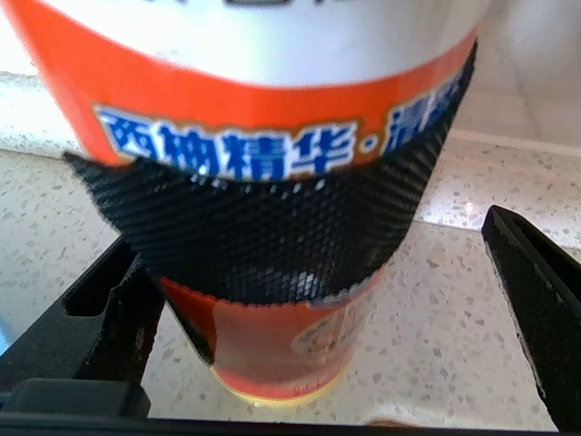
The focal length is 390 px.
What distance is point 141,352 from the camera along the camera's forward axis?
3.42 inches

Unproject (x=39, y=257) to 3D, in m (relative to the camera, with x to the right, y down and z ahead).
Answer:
(-0.109, 0.017, 0.171)

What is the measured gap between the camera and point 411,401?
0.146 meters

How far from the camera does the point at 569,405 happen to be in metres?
0.073

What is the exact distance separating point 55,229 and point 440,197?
18.0 cm

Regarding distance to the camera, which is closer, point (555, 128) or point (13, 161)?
point (555, 128)

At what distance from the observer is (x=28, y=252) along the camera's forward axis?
0.173 metres

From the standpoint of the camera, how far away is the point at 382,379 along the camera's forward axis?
5.91 inches

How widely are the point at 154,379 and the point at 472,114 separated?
0.168m

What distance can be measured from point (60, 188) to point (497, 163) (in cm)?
20.9

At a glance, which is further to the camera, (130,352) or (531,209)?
(531,209)

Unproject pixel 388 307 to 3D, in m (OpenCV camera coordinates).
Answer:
(0.042, 0.039, 0.169)

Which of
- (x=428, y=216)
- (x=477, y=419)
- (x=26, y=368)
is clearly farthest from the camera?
(x=428, y=216)

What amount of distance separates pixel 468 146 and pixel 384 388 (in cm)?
10.9

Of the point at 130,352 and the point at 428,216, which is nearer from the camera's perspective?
the point at 130,352

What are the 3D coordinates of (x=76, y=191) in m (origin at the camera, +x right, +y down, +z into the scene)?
(-0.108, -0.013, 0.200)

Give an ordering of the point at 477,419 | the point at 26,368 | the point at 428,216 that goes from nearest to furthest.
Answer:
the point at 26,368, the point at 477,419, the point at 428,216

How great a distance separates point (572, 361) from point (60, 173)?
0.224 meters

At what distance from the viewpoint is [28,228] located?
181mm

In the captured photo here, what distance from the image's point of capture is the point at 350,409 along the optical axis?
143 millimetres

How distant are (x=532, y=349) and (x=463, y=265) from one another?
0.328 feet

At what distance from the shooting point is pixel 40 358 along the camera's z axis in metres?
0.065

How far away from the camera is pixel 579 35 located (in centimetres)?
13.5
